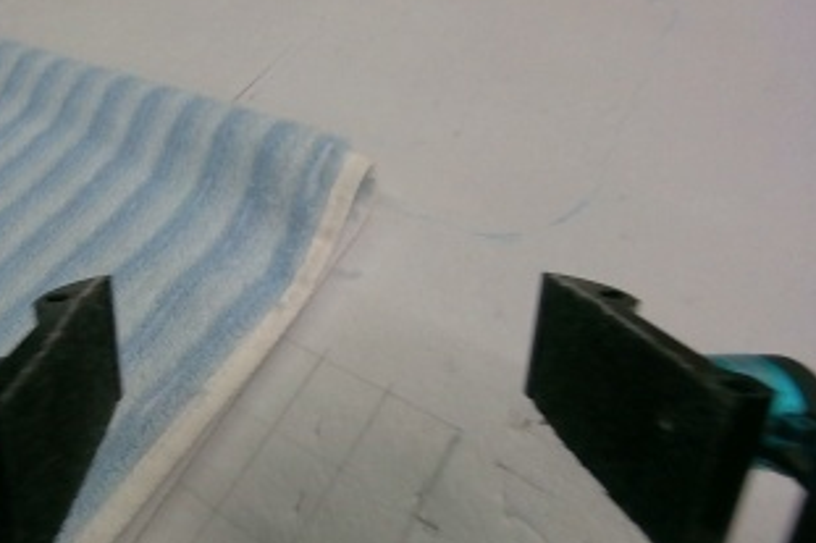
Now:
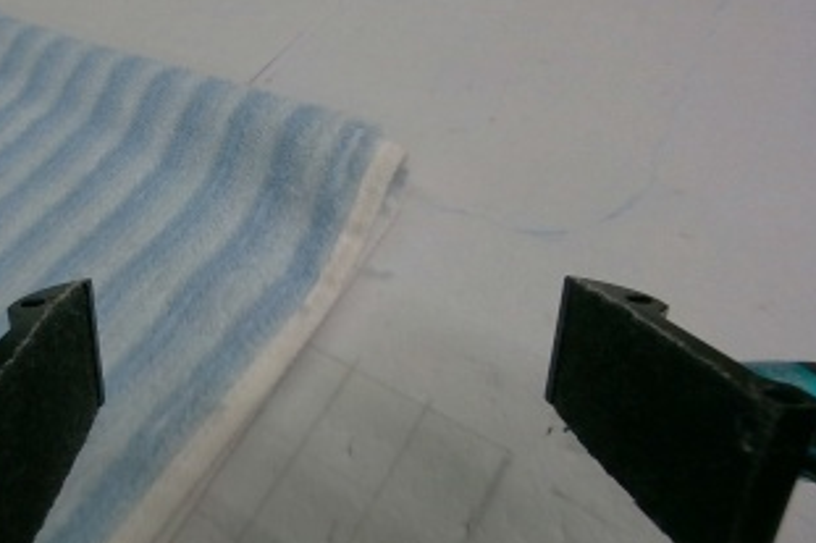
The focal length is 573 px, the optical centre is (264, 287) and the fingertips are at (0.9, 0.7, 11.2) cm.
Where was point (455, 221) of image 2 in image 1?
[418, 226]
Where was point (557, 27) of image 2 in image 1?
[519, 47]
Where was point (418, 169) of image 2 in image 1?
[385, 178]
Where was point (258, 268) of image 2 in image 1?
[239, 270]
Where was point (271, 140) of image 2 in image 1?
[251, 153]
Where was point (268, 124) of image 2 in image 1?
[248, 139]
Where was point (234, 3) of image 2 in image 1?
[221, 26]
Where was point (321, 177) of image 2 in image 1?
[295, 187]
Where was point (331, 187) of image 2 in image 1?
[305, 196]
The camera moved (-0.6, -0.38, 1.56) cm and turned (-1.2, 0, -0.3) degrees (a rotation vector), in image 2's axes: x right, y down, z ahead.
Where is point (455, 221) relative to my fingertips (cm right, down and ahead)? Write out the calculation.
Same point in image 1: (418, 226)
Lens distortion: small
Corrected for the turn = (418, 226) rotated by (1.2, 0, 0.3) degrees = (419, 215)
Shift in x = 419 - 455 = -36 px
Pixels from centre = 419 - 264 = 155 px
Depth = (focal length * move right - pixels from centre * move ahead) / shift = (573 * (-0.6) - 155 * 1.56) / (-36) = (-343.8 - 241.8) / (-36) = -585.6 / (-36) = 16.3 cm
Right of the camera = (x - centre x) * depth / focal length = (455 - 264) * 16.3 / 573 = 5.4 cm
Down from the camera = (y - centre y) * depth / focal length = (221 - 287) * 16.3 / 573 = -1.9 cm
From the fingertips = (right, down, depth) - fingertips = (5.4, -1.9, 16.3) - (0.9, 0.7, 11.2) = (4.5, -2.6, 5.1) cm
If I closed now, would that point be between the fingertips? no
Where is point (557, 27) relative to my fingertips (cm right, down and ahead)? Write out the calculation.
Same point in image 1: (519, 47)
Lens distortion: small
Corrected for the turn = (519, 47) rotated by (1.2, 0, 0.3) degrees = (523, 34)
Shift in x = 523 - 557 = -34 px
Pixels from centre = 523 - 264 = 259 px
Depth = (focal length * move right - pixels from centre * move ahead) / shift = (573 * (-0.6) - 259 * 1.56) / (-34) = (-343.8 - 404.04) / (-34) = -747.84 / (-34) = 22.0 cm
Right of the camera ≈ 11.4 cm
Down from the camera ≈ -10.1 cm
From the fingertips = (right, down, depth) - fingertips = (11.4, -10.1, 22.0) - (0.9, 0.7, 11.2) = (10.5, -10.8, 10.8) cm
If I closed now, would that point be between the fingertips? no
